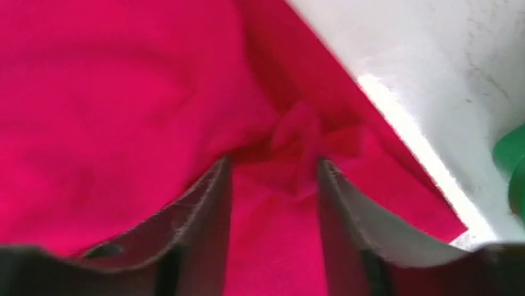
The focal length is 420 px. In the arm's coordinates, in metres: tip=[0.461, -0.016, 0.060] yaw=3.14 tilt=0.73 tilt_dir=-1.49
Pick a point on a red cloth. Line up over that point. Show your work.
Red cloth: at (138, 57)
Where the gripper would land: (281, 146)
Gap right in the image ≈ -0.063 m
Gap up in the image ≈ 0.041 m
Image right, in the arm's axes = (cos(yaw), sin(yaw)) = (cos(3.14), sin(3.14)) = (-1.000, 0.002)
Image up, in the arm's axes = (-sin(yaw), cos(yaw)) = (-0.002, -1.000)
Move = gap right * image right + gap up * image up = -0.063 * (-1.000, 0.002) + 0.041 * (-0.002, -1.000) = (0.063, -0.041) m
Target = tip + move = (0.461, -0.016) + (0.063, -0.041) = (0.524, -0.057) m
Length of the move = sqrt(0.063^2 + (-0.041)^2) = 0.075 m
Already lined up (within 0.02 m)? 0.075 >= 0.02, so no
